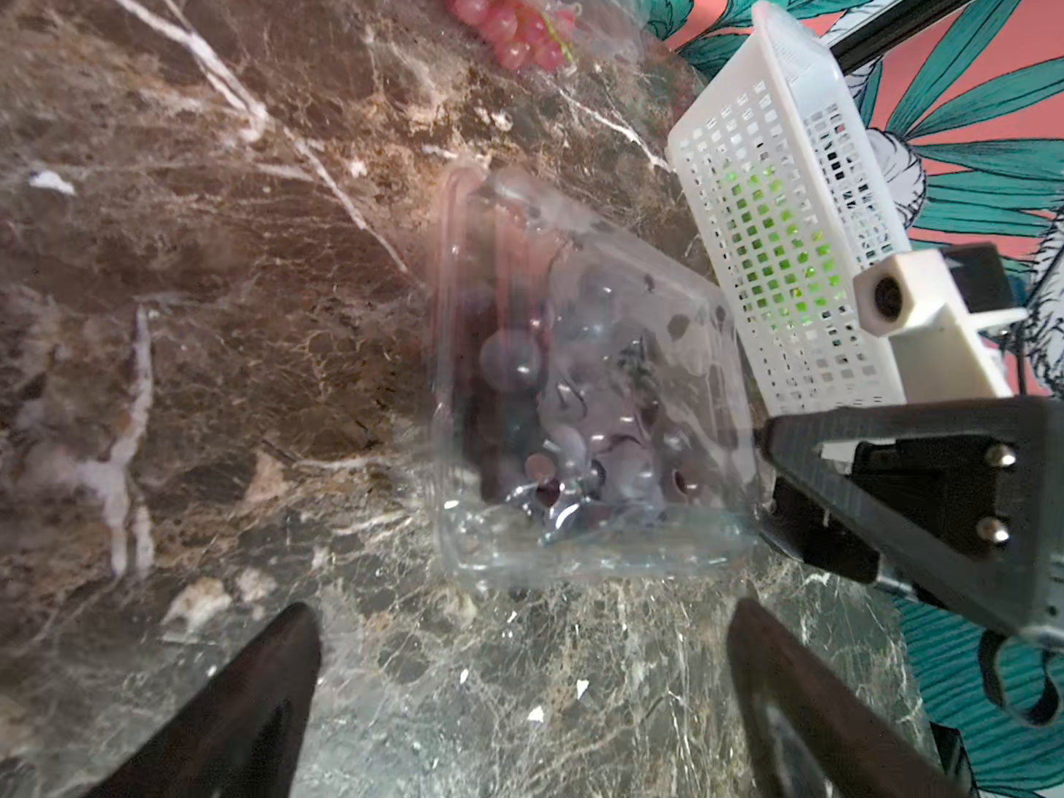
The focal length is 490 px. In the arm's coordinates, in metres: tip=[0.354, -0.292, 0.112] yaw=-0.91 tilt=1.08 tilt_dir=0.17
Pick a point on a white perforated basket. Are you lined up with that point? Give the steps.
White perforated basket: at (793, 241)
Where the gripper would land, going straight down: (327, 608)
Error right in the image ≈ 0.266 m
Error up in the image ≈ 0.213 m
Image right, in the arm's axes = (cos(yaw), sin(yaw)) = (cos(-0.91), sin(-0.91)) = (0.614, -0.790)
Image up, in the arm's axes = (-sin(yaw), cos(yaw)) = (0.790, 0.614)
Move = error right × image right + error up × image up = 0.266 × (0.614, -0.790) + 0.213 × (0.790, 0.614) = (0.332, -0.079) m
Target = tip + move = (0.354, -0.292) + (0.332, -0.079) = (0.686, -0.371) m
Distance to move = √(0.332² + (-0.079)²) = 0.341 m
Lined up (within 0.02 m)? 0.341 ≥ 0.02, so no
